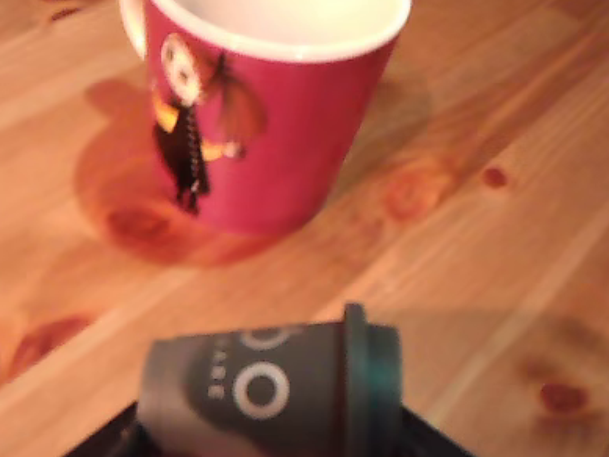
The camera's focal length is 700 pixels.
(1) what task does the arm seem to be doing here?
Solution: Probably moving the dark tapered item to the mug
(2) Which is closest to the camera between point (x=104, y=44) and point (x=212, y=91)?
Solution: point (x=212, y=91)
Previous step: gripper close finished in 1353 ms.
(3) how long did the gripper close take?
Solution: 1353 ms
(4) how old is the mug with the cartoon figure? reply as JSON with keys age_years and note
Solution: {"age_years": null, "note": "can't tell the mug's age from a photo"}
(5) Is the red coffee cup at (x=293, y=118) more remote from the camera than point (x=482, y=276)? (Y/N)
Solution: N
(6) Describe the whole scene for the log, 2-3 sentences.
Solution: A pinkish-red mug with a white interior and a cartoon figure on its side stands on a knotty wooden surface. In front of it, at the bottom of the frame, a dark grey tapered object with ring markings lies sideways, with dark gripper parts on either side. The image is a bit blurry and warmly lit.
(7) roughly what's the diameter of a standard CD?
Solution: About 12 cm
